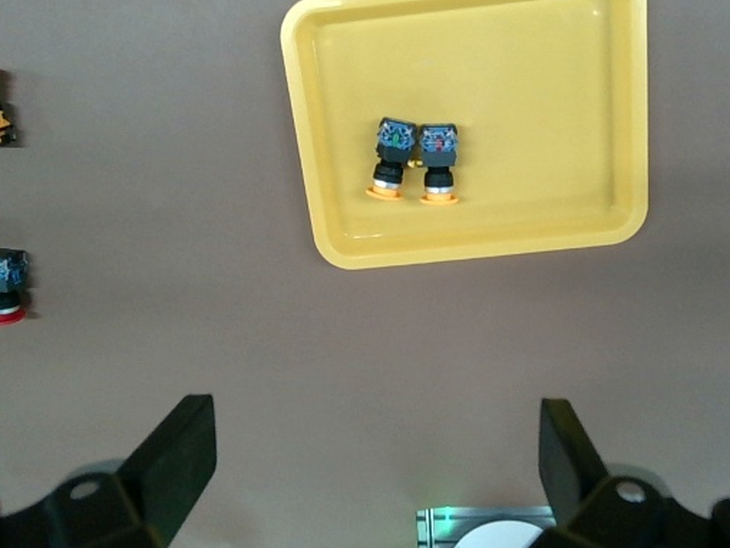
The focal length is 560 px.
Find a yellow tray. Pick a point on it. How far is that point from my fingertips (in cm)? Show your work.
Where the fingertips would meet: pixel (384, 412), depth ≈ 16.4 cm
Yellow tray: pixel (529, 58), depth ≈ 53.7 cm
Forward = object depth - fingertip depth = 53.7 - 16.4 = 37.3 cm
Right of the fingertips ≈ 11.6 cm
Down from the fingertips ≈ -20.7 cm
Straight-line distance = √(forward² + right² + down²) = √(37.3² + 11.6² + (-20.7)²) = 44.2 cm
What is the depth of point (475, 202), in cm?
57.7
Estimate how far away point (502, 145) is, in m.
0.56
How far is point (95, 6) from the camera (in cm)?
53.4
